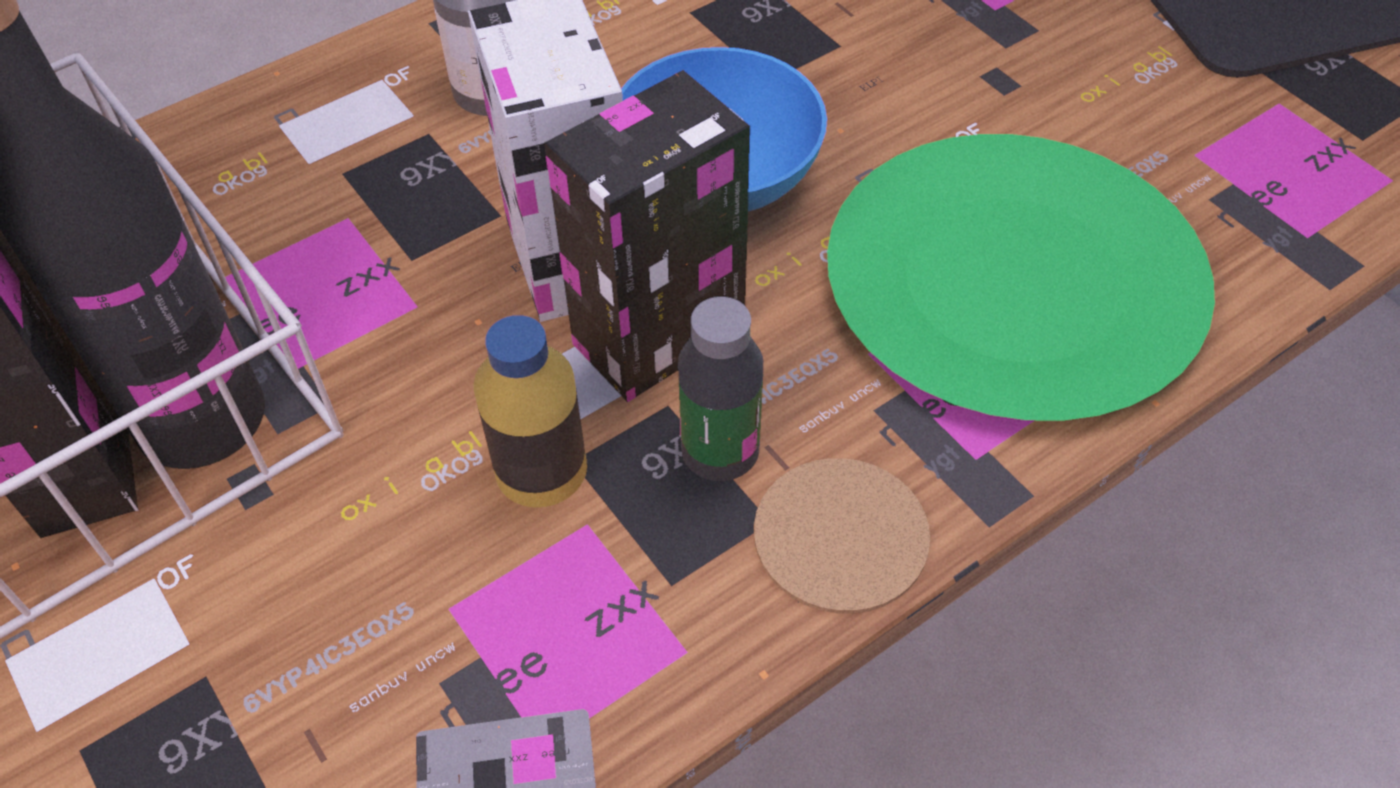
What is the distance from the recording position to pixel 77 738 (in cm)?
65.3

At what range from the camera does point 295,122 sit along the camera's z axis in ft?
3.016

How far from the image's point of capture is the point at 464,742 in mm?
649

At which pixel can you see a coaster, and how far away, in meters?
[841, 535], 0.713 meters

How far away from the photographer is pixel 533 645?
2.234 ft

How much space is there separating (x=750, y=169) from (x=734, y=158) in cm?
20.3

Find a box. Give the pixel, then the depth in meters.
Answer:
(649, 225), 0.672 meters

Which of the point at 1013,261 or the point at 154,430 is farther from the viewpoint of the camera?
the point at 1013,261

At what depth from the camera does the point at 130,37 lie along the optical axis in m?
2.301

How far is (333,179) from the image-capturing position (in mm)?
885

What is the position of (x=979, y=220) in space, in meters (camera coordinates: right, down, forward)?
(0.181, -0.113, 0.852)

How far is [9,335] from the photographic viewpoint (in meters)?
0.604

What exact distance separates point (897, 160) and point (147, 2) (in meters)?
1.945

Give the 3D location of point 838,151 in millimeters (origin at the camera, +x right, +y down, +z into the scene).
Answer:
(95, -166, 897)

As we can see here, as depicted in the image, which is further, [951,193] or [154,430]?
[951,193]

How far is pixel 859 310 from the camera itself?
795mm

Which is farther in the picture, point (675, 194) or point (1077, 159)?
point (1077, 159)

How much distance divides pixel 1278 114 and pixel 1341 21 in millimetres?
110

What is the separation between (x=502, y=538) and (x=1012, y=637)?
1.036 meters
